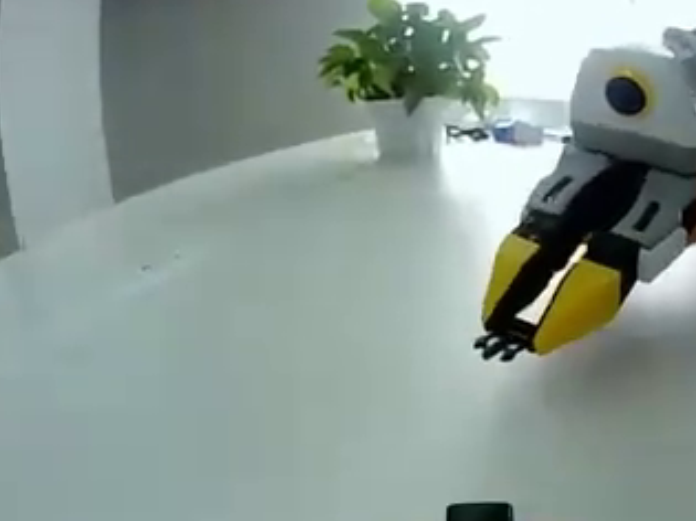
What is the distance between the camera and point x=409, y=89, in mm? It's about 813 mm away.
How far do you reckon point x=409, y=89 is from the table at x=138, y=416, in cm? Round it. 74 cm or so.
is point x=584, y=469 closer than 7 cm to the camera No
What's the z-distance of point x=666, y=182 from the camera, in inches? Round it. 8 in or so.
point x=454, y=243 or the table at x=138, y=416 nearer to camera The table at x=138, y=416, by the look of it.
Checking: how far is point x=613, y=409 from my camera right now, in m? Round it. About 0.17 m.
